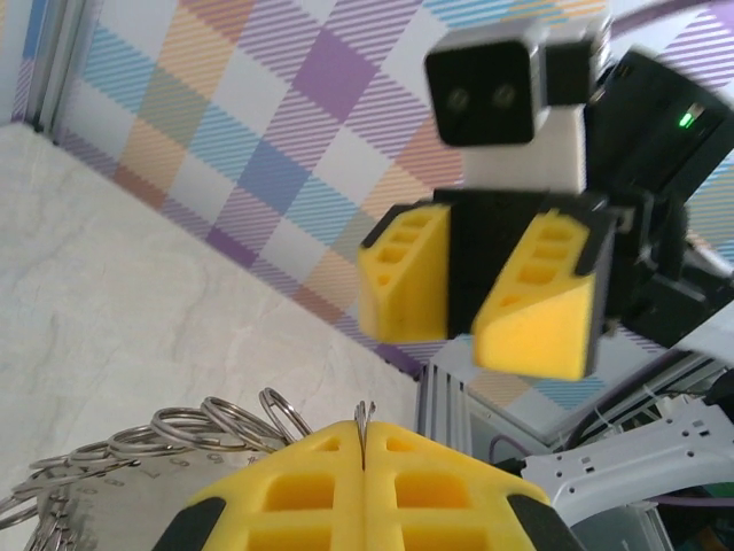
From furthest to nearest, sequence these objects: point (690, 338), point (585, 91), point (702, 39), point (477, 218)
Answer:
point (702, 39) > point (690, 338) > point (477, 218) > point (585, 91)

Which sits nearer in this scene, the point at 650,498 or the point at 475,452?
the point at 650,498

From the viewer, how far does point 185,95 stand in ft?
2.116

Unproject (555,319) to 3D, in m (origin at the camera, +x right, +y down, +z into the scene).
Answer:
(0.054, 0.012, 0.125)

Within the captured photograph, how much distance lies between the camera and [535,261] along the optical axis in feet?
0.457

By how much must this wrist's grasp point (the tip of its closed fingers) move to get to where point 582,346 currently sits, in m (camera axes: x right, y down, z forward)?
(0.063, -0.015, 0.037)

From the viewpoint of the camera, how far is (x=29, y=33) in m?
0.583

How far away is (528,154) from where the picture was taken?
0.606 feet

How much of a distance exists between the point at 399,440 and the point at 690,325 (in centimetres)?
25.1

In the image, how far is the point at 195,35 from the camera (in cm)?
60.1

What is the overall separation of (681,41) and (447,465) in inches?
25.60

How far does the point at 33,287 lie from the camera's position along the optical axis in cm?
47.2

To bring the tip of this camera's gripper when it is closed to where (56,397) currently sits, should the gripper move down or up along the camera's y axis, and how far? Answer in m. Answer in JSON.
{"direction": "down", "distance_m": 0.076}

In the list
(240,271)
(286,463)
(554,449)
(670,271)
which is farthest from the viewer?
(554,449)

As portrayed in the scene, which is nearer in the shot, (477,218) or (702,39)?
(477,218)

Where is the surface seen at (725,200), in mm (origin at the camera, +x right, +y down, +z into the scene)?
(493, -104, 602)

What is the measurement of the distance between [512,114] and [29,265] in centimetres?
52.6

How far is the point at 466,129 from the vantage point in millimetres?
186

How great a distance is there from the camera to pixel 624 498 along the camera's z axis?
0.433 metres

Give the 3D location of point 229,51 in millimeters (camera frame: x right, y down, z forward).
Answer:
(-177, -306, 605)

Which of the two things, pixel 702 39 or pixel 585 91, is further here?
pixel 702 39

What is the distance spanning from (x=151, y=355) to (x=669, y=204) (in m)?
0.490

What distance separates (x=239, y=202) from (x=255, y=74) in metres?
0.196

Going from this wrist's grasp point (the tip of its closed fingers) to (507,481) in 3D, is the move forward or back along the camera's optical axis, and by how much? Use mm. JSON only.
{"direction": "back", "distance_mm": 26}

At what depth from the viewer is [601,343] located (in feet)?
2.400

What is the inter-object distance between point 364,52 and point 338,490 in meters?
0.607

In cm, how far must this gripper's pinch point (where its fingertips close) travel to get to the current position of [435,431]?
63.1
